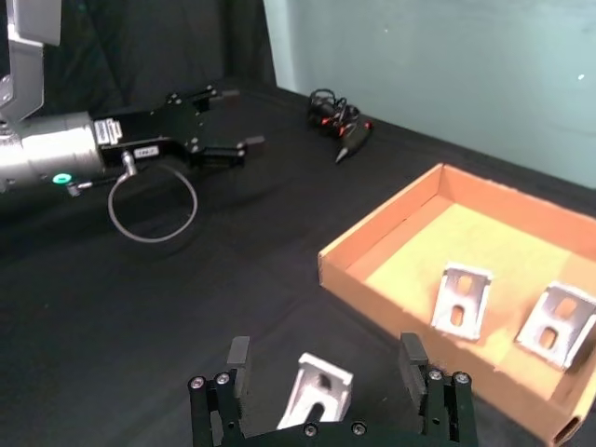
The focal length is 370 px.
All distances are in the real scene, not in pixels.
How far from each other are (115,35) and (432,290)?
78.5 centimetres

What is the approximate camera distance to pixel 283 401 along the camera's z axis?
0.838 feet

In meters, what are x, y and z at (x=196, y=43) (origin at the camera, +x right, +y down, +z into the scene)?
(-0.228, -0.411, 0.828)

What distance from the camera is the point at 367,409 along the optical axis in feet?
0.81

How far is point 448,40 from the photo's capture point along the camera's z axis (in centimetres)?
72.9

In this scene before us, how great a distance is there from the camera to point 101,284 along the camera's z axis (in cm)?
34.9

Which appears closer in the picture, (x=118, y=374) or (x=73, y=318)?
(x=118, y=374)

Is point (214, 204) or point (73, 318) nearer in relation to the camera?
point (73, 318)

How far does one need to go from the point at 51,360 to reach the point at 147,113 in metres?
0.23

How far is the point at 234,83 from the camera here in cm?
79.2

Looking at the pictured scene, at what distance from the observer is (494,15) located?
0.65 m

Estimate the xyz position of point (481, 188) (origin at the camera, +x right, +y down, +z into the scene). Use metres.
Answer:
(0.197, -0.038, 0.390)

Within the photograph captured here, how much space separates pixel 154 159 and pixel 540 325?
35.4 centimetres

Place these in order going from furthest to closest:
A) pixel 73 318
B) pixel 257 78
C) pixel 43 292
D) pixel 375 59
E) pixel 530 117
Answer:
1. pixel 257 78
2. pixel 375 59
3. pixel 530 117
4. pixel 43 292
5. pixel 73 318

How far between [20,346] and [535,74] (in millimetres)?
824

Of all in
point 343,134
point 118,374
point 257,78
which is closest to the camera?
point 118,374

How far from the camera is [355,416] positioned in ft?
0.81

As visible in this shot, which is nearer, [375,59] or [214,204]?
[214,204]

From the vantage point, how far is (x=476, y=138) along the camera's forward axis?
2.567 feet

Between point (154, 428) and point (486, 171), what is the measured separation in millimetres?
455

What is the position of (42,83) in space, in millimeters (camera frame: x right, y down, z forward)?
(-180, -100, 256)

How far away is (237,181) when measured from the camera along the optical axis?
48.1cm

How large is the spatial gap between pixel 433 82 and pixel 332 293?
652 millimetres
